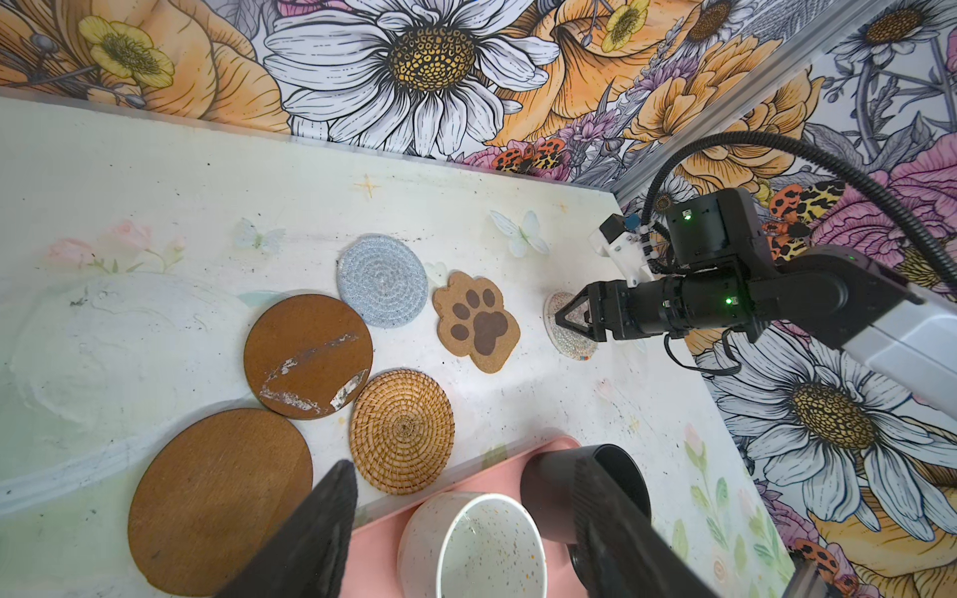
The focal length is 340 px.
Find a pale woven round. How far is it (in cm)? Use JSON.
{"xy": [403, 422], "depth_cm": 33.3}
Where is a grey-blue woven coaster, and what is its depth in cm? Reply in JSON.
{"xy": [384, 283], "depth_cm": 38.3}
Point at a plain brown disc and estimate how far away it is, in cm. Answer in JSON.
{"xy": [307, 360], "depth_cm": 30.6}
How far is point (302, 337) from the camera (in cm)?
31.2
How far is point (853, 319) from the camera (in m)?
0.257
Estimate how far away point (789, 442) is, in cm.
59.4
